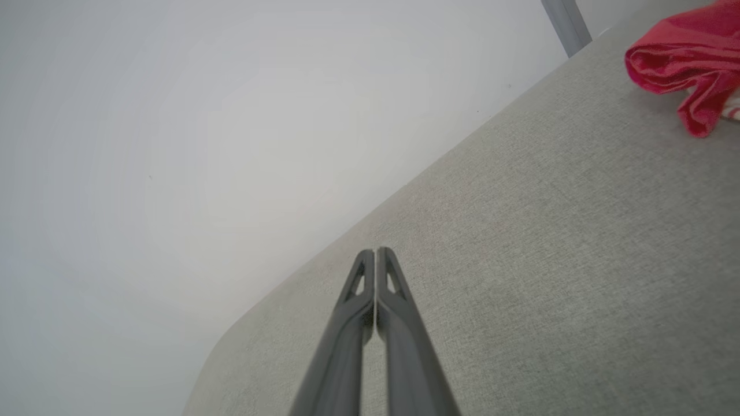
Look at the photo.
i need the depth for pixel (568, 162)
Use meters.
0.222 meters
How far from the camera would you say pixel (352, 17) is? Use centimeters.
39.9 centimeters
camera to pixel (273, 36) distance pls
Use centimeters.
40.0 centimeters
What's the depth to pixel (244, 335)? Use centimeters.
52.6 centimeters
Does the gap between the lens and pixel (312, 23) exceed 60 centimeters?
No
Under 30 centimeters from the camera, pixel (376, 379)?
Yes
